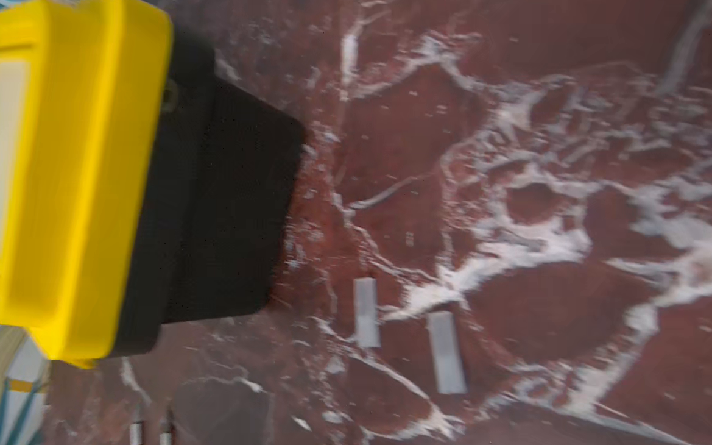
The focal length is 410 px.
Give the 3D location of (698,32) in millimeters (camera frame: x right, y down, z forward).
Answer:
(140, -73, 205)

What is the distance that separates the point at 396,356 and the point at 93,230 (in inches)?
7.17

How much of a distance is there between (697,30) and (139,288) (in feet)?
0.904

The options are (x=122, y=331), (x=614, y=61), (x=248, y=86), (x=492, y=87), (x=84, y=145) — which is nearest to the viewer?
(x=84, y=145)

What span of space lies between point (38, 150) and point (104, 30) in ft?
0.193

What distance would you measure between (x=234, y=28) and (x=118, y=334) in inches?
11.15

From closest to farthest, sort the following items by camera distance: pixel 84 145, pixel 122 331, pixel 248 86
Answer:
pixel 84 145, pixel 122 331, pixel 248 86

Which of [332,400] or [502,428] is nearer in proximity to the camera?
[502,428]

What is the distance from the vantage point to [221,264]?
0.845 feet

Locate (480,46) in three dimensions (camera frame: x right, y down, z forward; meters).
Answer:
(0.066, -0.091, 0.252)

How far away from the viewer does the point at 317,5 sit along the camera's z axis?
32.1 cm

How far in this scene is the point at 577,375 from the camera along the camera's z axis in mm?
209

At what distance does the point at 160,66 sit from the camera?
186 millimetres

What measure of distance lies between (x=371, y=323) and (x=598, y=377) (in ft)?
0.370

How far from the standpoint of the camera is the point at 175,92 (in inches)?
7.53

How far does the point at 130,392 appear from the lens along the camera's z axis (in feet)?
1.325

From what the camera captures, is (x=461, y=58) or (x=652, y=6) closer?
(x=652, y=6)

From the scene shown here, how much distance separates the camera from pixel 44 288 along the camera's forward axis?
0.171m

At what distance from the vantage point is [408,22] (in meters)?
0.278

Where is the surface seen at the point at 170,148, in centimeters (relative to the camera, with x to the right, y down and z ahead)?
(-9.5, -3.5, 19.9)

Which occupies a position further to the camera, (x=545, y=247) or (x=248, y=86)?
(x=248, y=86)

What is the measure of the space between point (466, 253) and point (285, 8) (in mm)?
236

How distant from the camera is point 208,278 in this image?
0.251 meters
